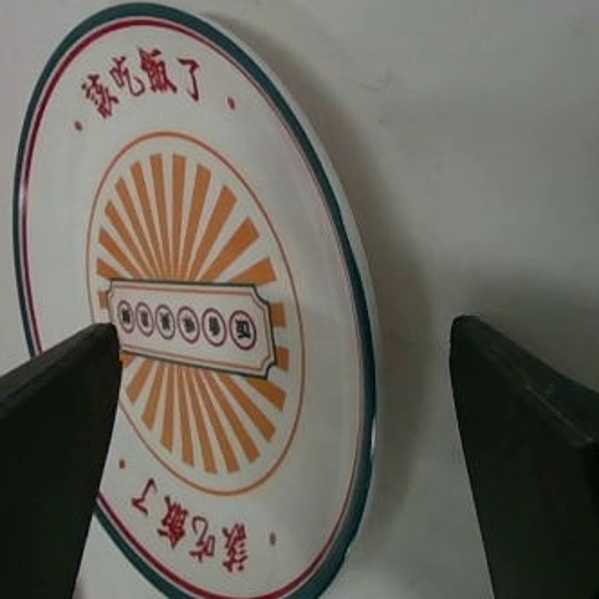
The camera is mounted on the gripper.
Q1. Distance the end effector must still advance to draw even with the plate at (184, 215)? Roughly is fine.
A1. 6 cm.

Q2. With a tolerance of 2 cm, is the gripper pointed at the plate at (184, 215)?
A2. No.

